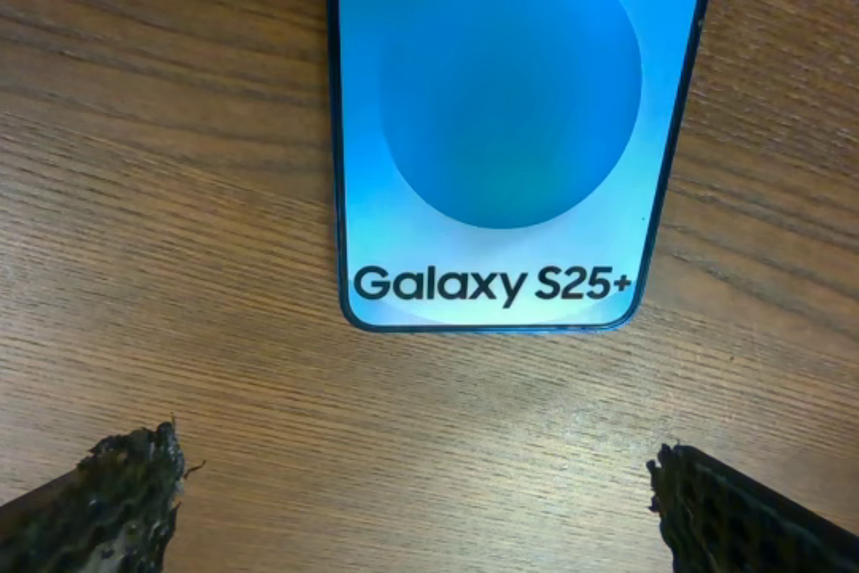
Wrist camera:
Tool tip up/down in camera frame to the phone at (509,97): Up
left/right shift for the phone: Right: 18 mm
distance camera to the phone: 109 mm
